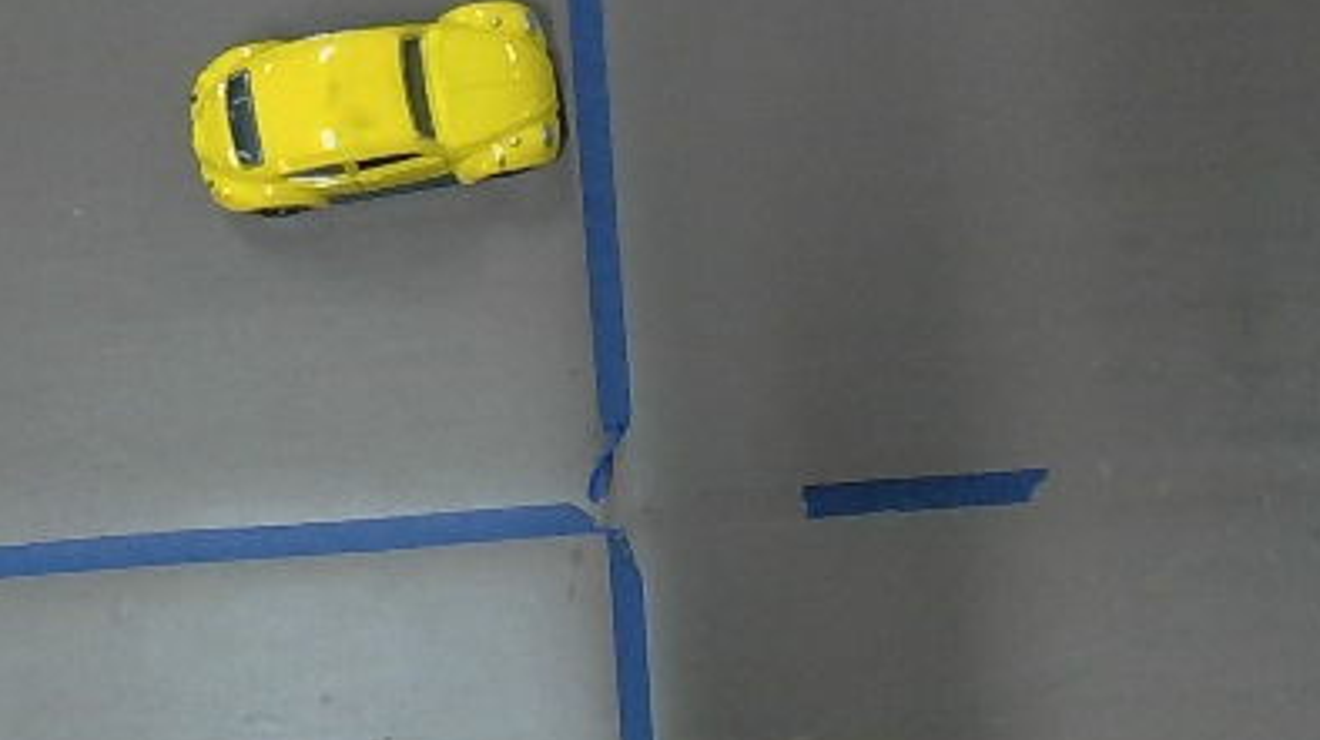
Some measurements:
The car at 340,115 has a depth from the camera of 0.430 m.
The longest measurement of the car at 340,115 is around 0.105 m.
The span of the car at 340,115 from edge to edge is 0.044 m.
